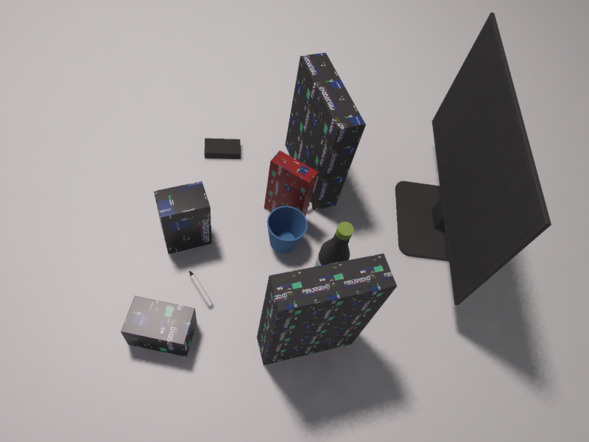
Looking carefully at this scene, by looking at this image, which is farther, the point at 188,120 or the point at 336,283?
the point at 188,120

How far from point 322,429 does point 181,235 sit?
1.558 feet

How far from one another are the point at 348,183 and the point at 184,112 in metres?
0.48

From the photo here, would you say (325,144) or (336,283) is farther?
(325,144)

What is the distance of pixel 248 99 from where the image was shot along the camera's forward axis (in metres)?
1.30

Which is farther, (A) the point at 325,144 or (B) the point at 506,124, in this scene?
(A) the point at 325,144

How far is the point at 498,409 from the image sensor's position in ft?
3.06

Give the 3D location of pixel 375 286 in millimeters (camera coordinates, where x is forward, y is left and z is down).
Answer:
(706, -125, 101)

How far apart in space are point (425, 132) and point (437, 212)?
0.31 metres

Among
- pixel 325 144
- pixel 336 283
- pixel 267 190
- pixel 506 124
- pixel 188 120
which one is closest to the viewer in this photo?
pixel 336 283

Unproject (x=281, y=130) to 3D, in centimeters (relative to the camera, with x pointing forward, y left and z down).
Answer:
(125.3, 3.5, -24.5)

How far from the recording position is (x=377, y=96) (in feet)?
4.51

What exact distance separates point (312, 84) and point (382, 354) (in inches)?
22.85

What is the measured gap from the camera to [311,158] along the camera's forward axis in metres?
1.06

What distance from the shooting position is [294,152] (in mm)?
1170

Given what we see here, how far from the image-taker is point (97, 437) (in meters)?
0.81

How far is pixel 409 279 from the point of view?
1.06 metres

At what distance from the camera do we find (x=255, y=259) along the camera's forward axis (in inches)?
40.88

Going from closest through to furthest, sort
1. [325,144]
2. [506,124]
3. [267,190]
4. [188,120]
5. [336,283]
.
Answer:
1. [336,283]
2. [506,124]
3. [325,144]
4. [267,190]
5. [188,120]

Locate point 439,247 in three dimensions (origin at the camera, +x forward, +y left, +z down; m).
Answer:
(1.109, -0.350, 0.063)

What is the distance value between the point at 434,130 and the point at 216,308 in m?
0.71

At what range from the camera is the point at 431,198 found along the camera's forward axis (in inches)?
46.64

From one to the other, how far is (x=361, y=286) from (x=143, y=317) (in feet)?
1.37
